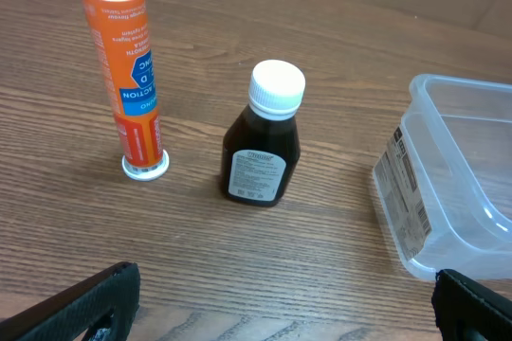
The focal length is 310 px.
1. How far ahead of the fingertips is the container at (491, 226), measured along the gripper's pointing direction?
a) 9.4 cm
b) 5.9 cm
b)
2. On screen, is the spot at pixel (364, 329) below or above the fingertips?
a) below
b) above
a)
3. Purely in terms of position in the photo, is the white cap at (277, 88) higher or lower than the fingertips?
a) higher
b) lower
a)
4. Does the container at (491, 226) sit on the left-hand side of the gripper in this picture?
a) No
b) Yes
a)
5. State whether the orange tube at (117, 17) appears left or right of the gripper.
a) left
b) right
a)
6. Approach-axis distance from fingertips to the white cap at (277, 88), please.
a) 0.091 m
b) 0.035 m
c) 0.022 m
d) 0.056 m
a)
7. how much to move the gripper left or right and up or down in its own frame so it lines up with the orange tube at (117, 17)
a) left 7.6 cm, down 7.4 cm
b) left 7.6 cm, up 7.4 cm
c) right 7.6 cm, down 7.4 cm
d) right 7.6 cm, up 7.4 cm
b)
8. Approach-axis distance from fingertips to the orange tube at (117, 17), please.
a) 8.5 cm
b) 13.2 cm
a)
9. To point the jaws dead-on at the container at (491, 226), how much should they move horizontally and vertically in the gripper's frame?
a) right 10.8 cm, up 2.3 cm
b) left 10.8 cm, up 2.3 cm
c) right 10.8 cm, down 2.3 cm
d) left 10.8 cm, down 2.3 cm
c)
